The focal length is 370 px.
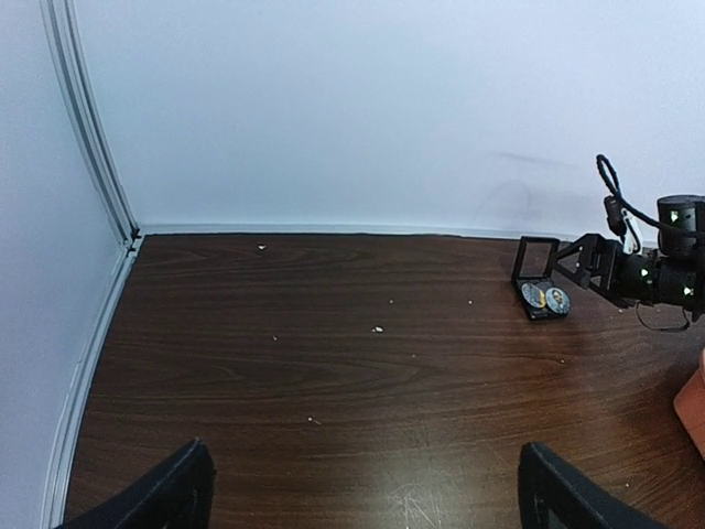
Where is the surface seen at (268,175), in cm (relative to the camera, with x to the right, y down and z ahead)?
(-13.8, -14.8, 52.4)

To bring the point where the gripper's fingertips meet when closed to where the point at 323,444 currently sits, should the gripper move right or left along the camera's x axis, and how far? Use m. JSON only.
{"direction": "left", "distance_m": 0.041}

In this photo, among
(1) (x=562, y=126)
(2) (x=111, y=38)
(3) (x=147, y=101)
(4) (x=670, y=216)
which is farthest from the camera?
(1) (x=562, y=126)

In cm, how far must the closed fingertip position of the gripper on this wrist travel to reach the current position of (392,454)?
29.2

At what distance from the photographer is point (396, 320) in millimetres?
468

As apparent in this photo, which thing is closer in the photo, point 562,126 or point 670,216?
point 670,216

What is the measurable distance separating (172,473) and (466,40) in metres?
0.50

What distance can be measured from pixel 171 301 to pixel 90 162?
0.25 m

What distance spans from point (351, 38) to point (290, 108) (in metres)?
0.12

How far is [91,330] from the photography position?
412mm

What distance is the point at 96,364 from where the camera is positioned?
0.38 metres

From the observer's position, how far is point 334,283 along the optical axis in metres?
0.50

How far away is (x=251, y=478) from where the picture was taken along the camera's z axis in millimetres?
322

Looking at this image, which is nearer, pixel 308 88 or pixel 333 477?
pixel 333 477

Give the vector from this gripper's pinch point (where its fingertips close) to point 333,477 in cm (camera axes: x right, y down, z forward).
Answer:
(-2.9, 14.8, 23.8)

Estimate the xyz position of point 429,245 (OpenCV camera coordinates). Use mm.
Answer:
(104, -47, 568)

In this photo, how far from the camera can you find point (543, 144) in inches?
20.00

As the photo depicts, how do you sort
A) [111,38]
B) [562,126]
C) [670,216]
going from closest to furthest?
[670,216]
[111,38]
[562,126]

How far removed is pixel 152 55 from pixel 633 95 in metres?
0.71

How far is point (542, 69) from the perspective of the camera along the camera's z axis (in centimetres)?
41.8

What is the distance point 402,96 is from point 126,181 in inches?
17.35

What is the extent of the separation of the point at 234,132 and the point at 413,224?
32.1 centimetres

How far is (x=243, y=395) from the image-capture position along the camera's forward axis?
0.38m

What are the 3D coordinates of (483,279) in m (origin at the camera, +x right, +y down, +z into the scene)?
(0.179, 0.005, 0.529)

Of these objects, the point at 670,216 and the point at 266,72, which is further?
the point at 266,72

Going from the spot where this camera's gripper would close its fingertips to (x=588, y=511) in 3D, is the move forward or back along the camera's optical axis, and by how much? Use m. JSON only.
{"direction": "back", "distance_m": 0.038}

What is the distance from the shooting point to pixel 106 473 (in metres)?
0.29
